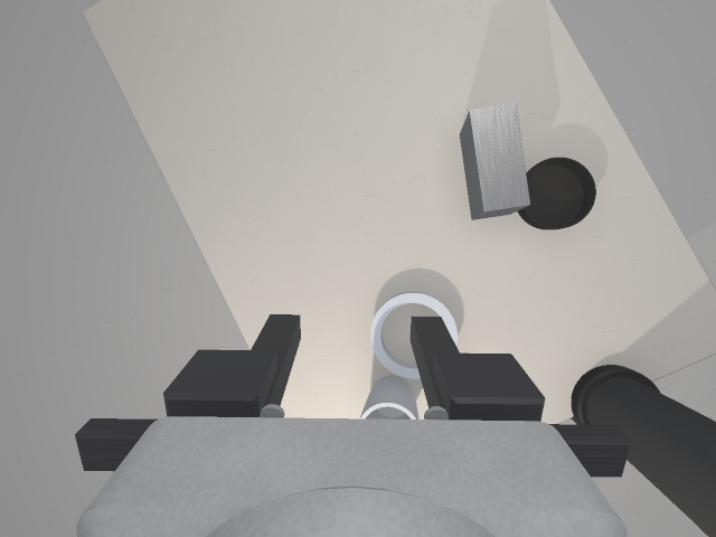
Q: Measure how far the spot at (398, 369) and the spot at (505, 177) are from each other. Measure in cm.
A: 24.0 centimeters.
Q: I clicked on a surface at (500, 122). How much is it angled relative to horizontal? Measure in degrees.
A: 0 degrees.
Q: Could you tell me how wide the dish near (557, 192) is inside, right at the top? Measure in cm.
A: 7.6 centimeters.
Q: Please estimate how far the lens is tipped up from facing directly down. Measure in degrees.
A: 7 degrees.
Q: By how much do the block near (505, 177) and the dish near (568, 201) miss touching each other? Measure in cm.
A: 0.5 centimeters.
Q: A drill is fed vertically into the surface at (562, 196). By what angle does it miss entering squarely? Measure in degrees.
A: 0 degrees.
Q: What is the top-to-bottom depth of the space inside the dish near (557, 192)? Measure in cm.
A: 2.4 centimeters.
